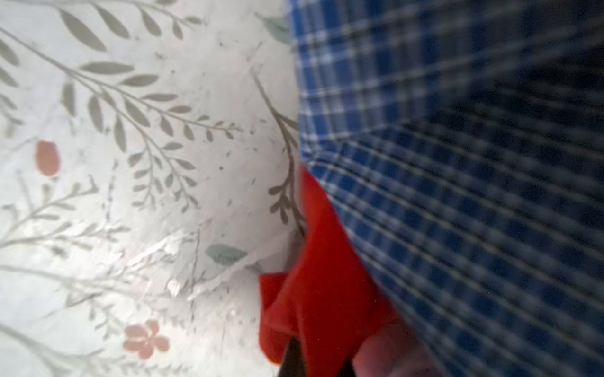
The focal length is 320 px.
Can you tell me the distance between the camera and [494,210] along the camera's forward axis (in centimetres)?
6.0

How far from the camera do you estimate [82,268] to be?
0.343 ft

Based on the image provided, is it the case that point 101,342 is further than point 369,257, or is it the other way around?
point 101,342

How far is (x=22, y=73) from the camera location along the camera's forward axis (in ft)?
0.291

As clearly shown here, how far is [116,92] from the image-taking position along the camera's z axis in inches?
3.69

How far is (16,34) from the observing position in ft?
0.283

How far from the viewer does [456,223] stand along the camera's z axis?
6.4 cm

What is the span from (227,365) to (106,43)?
10.8cm

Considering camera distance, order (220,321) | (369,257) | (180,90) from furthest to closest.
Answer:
1. (220,321)
2. (180,90)
3. (369,257)

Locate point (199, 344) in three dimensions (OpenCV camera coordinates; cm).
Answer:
(-3.6, 5.1, 11.9)

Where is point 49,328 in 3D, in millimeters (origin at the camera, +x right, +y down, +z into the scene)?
(-79, 41, 107)

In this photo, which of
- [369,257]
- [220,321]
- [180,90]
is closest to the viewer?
[369,257]

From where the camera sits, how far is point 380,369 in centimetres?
12.4

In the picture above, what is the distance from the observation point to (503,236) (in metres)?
0.060

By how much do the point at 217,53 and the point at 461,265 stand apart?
85 millimetres

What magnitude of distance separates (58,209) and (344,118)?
0.296 feet

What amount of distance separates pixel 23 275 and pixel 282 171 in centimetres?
8.2

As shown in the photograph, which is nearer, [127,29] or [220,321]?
[127,29]

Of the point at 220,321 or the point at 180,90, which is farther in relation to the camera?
the point at 220,321

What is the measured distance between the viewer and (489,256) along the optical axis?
6.1cm

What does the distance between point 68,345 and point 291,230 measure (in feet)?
0.257

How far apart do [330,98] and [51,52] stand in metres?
0.081

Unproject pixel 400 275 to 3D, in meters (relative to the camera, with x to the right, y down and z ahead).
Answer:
(0.022, 0.018, 0.070)
